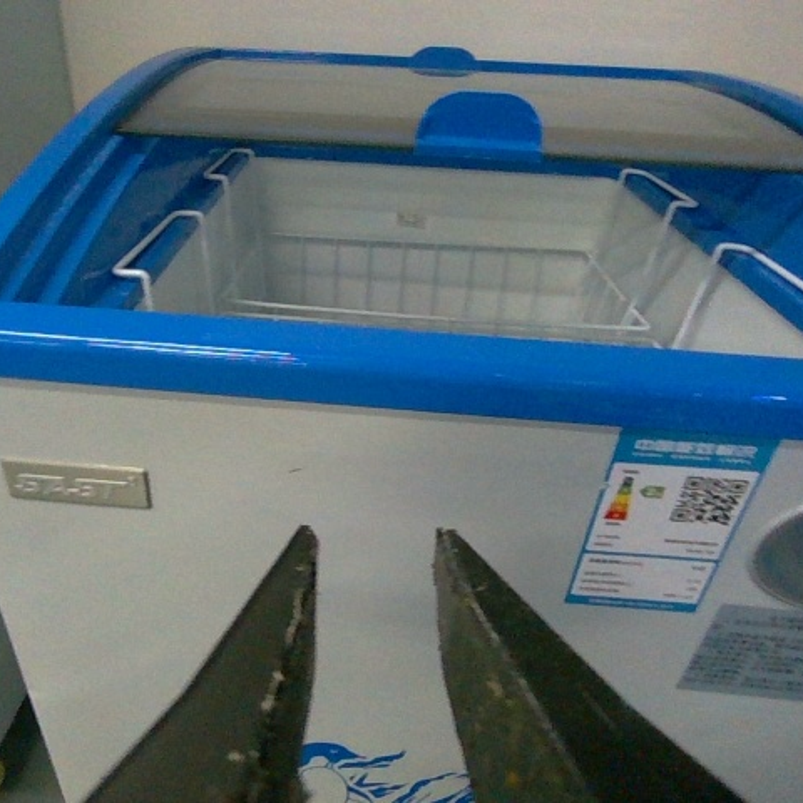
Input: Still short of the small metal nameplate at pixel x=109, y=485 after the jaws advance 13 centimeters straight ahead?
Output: Yes
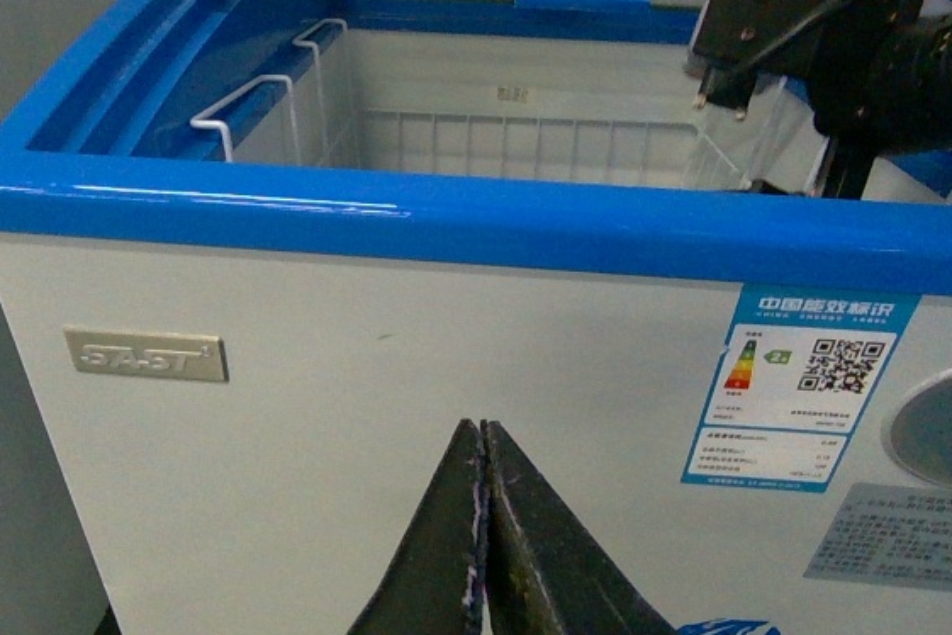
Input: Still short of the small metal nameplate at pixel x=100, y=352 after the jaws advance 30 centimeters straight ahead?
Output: No
